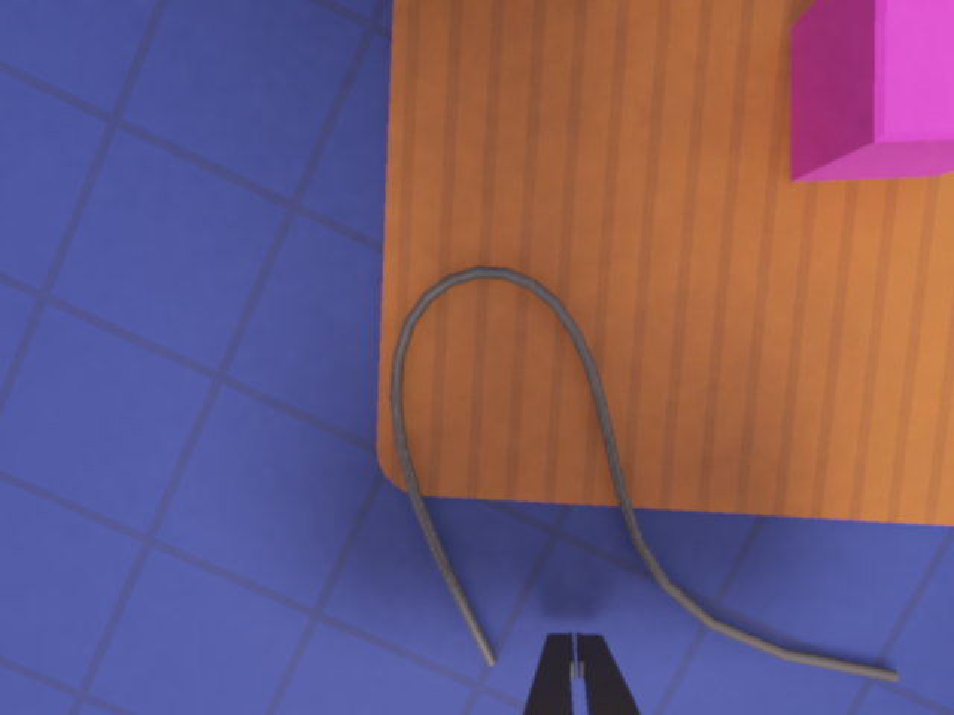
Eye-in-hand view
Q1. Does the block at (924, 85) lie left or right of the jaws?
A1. right

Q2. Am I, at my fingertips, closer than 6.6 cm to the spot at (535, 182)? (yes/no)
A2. no

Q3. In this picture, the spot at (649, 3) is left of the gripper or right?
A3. right

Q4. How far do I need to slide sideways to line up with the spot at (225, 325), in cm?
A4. left by 10.5 cm

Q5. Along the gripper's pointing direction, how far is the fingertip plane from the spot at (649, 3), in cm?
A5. about 0.7 cm

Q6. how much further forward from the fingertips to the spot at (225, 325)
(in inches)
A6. about 0.2 in

